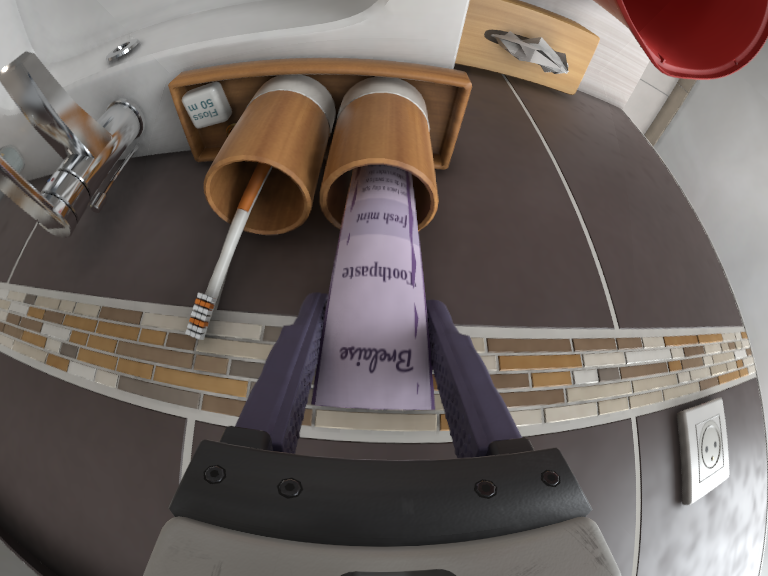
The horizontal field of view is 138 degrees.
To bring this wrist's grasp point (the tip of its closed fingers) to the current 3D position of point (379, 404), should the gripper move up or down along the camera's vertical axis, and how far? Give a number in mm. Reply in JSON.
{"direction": "down", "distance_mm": 35}

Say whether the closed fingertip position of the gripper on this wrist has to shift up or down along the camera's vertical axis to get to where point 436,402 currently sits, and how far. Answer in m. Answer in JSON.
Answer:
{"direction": "down", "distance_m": 0.054}

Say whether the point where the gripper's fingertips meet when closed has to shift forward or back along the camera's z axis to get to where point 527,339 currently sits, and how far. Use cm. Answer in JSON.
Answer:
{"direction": "forward", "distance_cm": 2.9}

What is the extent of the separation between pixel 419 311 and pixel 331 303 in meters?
0.040

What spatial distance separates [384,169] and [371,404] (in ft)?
0.402

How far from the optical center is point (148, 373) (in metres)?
0.160

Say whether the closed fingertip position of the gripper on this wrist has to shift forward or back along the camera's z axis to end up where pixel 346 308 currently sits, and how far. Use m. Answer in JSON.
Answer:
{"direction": "back", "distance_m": 0.029}

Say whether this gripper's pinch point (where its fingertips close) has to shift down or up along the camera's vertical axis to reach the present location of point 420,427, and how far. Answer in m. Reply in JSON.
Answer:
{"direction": "down", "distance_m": 0.066}

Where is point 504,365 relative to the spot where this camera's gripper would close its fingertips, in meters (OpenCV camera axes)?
(0.081, 0.037, 0.019)

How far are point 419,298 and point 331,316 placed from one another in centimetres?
4.1

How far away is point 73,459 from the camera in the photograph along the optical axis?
0.120 m

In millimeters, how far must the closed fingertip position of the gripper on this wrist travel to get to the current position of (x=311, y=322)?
44

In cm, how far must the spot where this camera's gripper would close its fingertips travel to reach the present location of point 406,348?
3.9

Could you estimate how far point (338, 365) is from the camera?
5.07 inches

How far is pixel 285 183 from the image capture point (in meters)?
0.221

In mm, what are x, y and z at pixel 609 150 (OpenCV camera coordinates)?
(325, -198, 348)

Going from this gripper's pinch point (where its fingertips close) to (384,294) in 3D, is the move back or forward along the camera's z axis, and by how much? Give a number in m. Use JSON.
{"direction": "back", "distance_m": 0.027}

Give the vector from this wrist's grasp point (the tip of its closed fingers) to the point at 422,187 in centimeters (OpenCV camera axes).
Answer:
(3.0, -7.8, 3.3)

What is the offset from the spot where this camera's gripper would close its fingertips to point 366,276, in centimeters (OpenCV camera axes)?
(-0.3, -1.7, -2.4)

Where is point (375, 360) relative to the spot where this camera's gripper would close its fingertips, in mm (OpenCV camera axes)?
(1, 18, -38)
